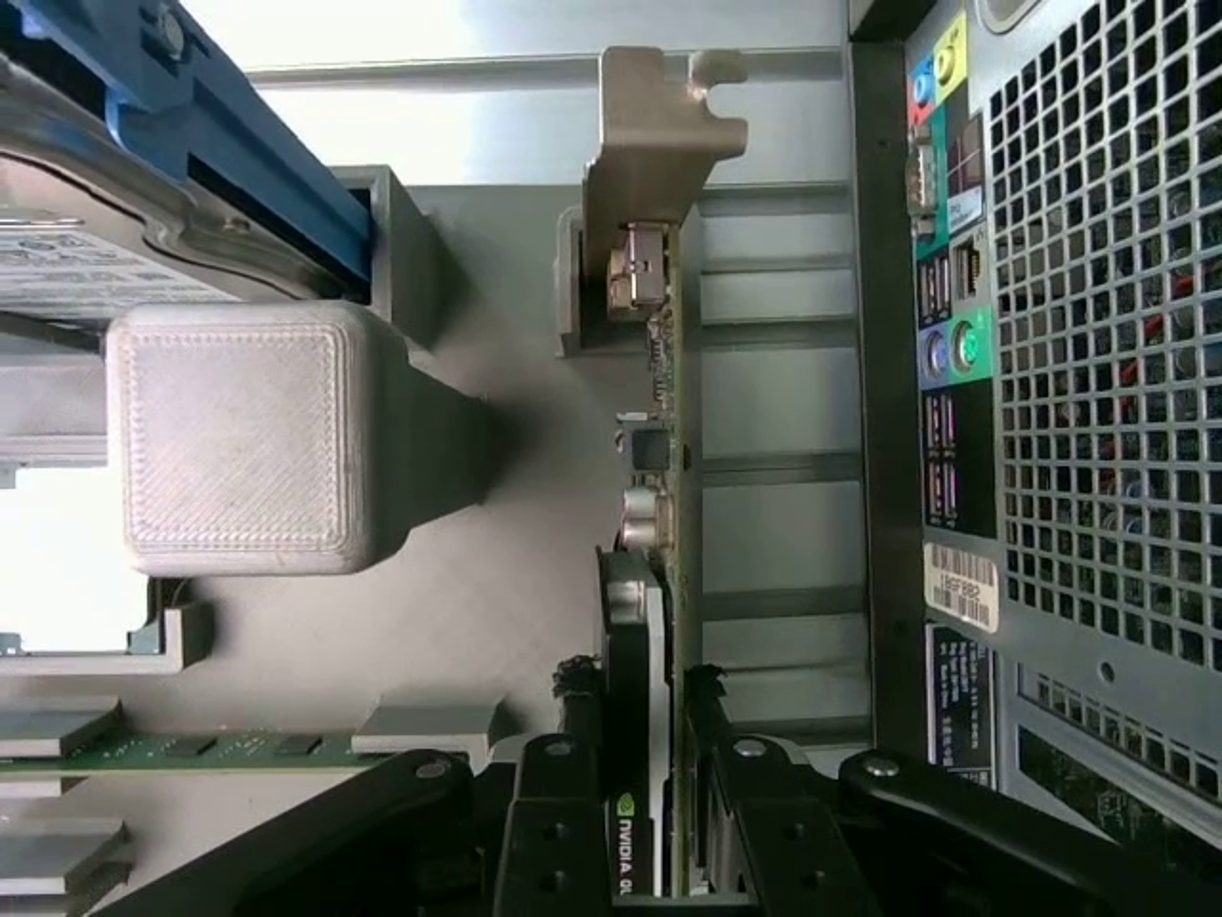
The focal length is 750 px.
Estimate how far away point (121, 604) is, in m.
0.201
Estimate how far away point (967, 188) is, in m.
0.177
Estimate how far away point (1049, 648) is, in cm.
15.3
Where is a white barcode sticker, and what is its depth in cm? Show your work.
Position in the image: (961, 577)
Edge pixels: (961, 551), (961, 619)
Size in the image = 619 - 551 = 68 px
True size ~ 1.8 cm
Distance from the camera = focal length * true size / size in the image = 750 * 1.8 / 68 = 19.9 cm
